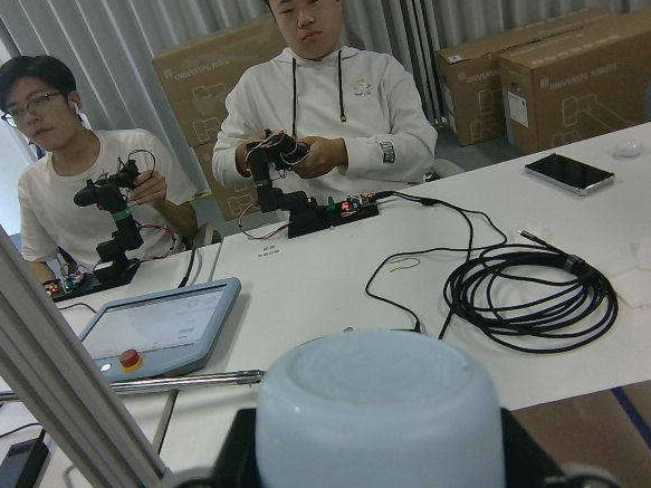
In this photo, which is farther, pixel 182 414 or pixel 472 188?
pixel 472 188

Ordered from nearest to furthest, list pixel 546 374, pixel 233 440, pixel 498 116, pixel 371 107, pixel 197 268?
1. pixel 233 440
2. pixel 546 374
3. pixel 197 268
4. pixel 371 107
5. pixel 498 116

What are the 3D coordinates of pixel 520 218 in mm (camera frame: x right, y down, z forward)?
(346, -45, 914)

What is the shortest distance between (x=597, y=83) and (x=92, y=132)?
7.231 ft

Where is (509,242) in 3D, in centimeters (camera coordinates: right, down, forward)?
(30.7, -0.2, 86.2)

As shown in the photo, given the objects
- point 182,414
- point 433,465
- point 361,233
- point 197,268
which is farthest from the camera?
point 197,268

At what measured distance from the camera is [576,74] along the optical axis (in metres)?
2.383

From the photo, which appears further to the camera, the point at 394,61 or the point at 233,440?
the point at 394,61

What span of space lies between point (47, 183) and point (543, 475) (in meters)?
1.530

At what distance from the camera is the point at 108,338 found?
90.9 centimetres

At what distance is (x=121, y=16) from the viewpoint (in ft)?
9.718

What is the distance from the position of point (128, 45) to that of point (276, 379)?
3344mm

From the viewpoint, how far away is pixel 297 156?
1.174 metres

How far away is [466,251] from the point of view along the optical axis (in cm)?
87.8

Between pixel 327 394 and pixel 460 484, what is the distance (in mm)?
32

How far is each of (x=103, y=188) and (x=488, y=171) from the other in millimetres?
811

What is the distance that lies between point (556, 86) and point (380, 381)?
2.633m

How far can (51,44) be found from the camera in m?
3.017

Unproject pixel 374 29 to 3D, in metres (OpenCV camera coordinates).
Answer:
(0.287, -1.254, 3.034)

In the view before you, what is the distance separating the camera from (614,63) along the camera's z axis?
93.59 inches

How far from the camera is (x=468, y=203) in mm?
1006

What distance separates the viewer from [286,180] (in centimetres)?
135.5

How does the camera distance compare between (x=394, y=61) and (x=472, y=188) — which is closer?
(x=472, y=188)
